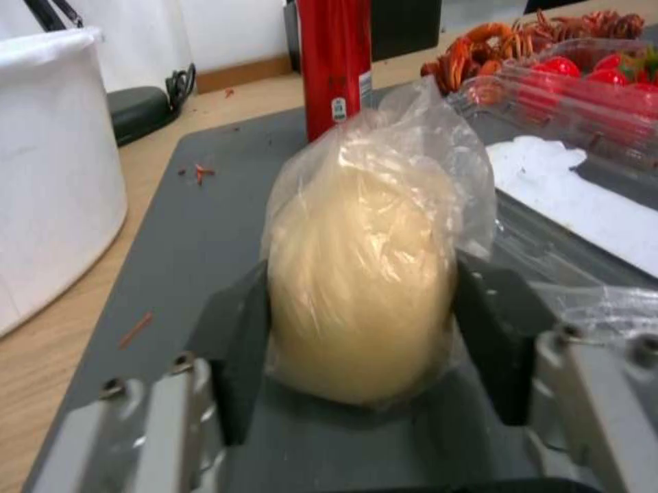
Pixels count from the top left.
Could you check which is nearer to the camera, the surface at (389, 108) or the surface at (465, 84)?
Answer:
the surface at (389, 108)
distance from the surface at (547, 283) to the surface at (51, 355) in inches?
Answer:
9.0 in
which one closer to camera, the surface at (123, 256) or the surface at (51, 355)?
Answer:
the surface at (51, 355)
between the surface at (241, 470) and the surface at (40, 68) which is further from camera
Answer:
the surface at (40, 68)
